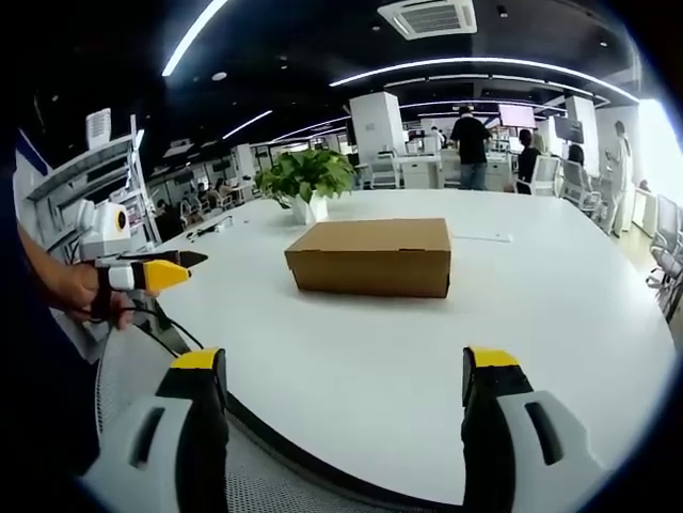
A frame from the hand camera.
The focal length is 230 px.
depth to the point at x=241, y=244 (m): 0.83
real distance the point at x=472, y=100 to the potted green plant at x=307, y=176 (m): 6.25
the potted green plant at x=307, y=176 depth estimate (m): 0.77
